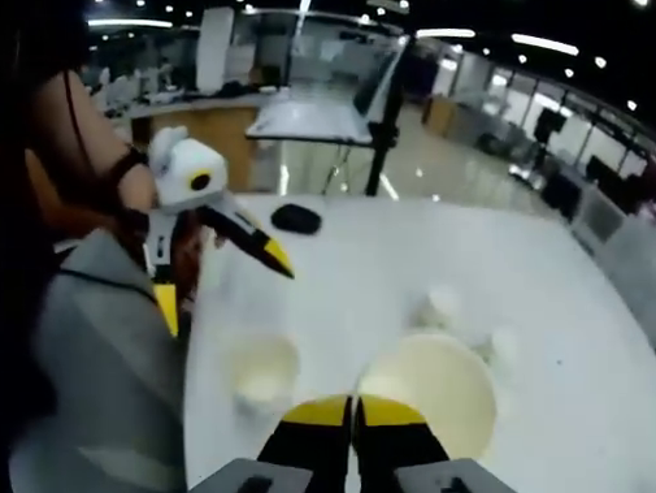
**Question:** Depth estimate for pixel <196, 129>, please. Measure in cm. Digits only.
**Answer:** 161.4

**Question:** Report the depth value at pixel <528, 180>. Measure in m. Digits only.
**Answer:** 3.688

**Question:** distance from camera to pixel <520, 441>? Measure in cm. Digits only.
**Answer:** 23.3

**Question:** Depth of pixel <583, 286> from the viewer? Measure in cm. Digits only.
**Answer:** 53.3

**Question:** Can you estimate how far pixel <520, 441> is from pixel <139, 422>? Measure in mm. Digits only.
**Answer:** 477

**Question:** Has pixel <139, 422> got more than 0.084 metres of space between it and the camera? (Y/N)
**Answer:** Y.

